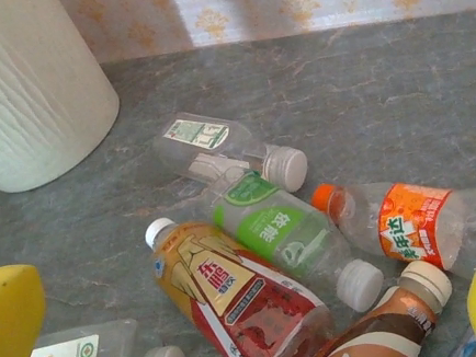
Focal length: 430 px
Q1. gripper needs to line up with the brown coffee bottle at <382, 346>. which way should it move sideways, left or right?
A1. Right

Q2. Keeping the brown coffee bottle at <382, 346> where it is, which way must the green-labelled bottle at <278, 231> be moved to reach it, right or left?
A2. Right

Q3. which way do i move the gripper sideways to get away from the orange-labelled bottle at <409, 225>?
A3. Left

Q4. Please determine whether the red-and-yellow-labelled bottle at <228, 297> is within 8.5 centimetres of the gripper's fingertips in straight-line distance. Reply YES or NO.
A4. NO

